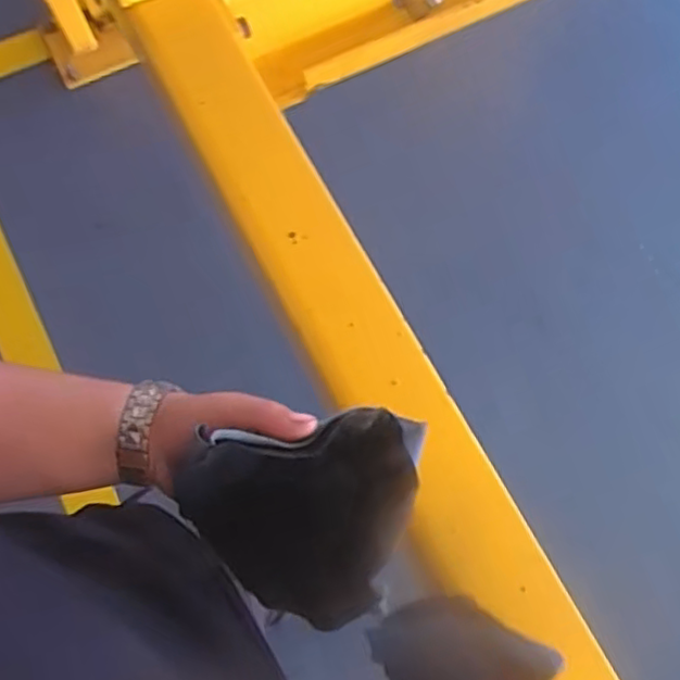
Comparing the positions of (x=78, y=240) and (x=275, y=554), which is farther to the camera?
(x=78, y=240)

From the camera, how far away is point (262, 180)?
601mm

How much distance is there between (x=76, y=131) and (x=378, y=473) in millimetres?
1808

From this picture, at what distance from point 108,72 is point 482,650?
6.003 ft

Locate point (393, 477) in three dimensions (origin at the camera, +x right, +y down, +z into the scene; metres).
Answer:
(0.032, 0.081, 0.405)

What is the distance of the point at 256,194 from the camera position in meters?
0.60

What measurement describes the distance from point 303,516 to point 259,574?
50 millimetres

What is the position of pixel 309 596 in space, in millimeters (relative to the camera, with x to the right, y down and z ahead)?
(-19, 158, 423)

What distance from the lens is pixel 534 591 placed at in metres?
0.47

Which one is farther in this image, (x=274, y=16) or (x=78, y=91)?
(x=78, y=91)

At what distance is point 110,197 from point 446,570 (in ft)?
5.84

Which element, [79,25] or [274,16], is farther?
[79,25]

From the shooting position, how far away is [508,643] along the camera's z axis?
0.39 metres

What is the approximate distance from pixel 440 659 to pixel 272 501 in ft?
0.46

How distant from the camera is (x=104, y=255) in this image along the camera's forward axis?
212.3 cm

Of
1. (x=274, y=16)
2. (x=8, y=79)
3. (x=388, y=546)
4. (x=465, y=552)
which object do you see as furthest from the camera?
(x=8, y=79)

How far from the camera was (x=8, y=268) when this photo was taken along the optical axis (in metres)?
2.21

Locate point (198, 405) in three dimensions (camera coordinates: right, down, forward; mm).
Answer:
(-87, 41, 436)

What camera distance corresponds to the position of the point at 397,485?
1.325 feet

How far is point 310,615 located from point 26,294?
209.3cm

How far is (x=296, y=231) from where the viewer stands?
581mm

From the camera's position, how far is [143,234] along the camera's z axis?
6.834 feet

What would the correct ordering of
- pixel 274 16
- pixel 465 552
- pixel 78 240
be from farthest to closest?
1. pixel 78 240
2. pixel 274 16
3. pixel 465 552
